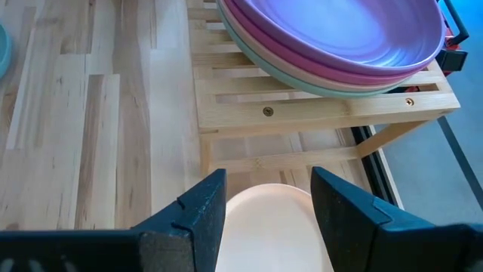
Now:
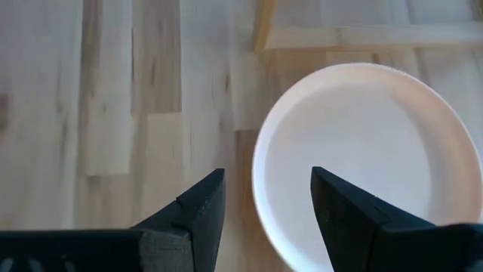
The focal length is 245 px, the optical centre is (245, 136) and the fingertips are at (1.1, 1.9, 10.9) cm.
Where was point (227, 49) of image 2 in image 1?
[183, 175]
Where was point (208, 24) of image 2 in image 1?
[170, 159]
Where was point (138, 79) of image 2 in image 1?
[120, 205]
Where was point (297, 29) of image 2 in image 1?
[229, 161]
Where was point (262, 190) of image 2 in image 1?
out of view
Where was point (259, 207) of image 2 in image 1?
out of view
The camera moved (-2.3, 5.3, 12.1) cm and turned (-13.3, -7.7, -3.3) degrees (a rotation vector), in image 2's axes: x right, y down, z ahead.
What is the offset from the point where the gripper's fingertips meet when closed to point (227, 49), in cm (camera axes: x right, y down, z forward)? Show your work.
Match in image 1: (183, 175)
Lens distortion: small
Corrected for the turn = (183, 175) rotated by (13.3, 7.7, 3.3) degrees = (217, 115)
Parallax in y = 115 - 49 = 66 px
Pixels from centre = 115 - 136 = -21 px
Depth = (focal length · move down - pixels from centre · move ahead) / parallax = (245 · 5.3 - (-21) · 12.1) / 66 = (1298.5 - (-254.1)) / 66 = 1552.6 / 66 = 23.5 cm
Right of the camera = (x - centre x) · depth / focal length = (227 - 245) · 23.5 / 245 = -1.7 cm
Down from the camera = (y - centre y) · depth / focal length = (49 - 136) · 23.5 / 245 = -8.3 cm
Offset = (right, down, depth) - fingertips = (-1.7, -8.3, 23.5) - (1.1, 1.9, 10.9) = (-2.8, -10.2, 12.6) cm
Is that point where the fingertips would close? no
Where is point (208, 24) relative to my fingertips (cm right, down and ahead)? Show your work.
Match in image 1: (170, 159)
Lens distortion: small
Corrected for the turn = (170, 159) rotated by (13.3, 7.7, 3.3) degrees = (205, 99)
Parallax in y = 99 - 24 = 75 px
Pixels from centre = 99 - 136 = -37 px
Depth = (focal length · move down - pixels from centre · move ahead) / parallax = (245 · 5.3 - (-37) · 12.1) / 75 = (1298.5 - (-447.7)) / 75 = 1746.2 / 75 = 23.3 cm
Right of the camera = (x - centre x) · depth / focal length = (208 - 245) · 23.3 / 245 = -3.5 cm
Down from the camera = (y - centre y) · depth / focal length = (24 - 136) · 23.3 / 245 = -10.7 cm
Offset = (right, down, depth) - fingertips = (-3.5, -10.7, 23.3) - (1.1, 1.9, 10.9) = (-4.6, -12.6, 12.4) cm
Is that point where the fingertips would close? no
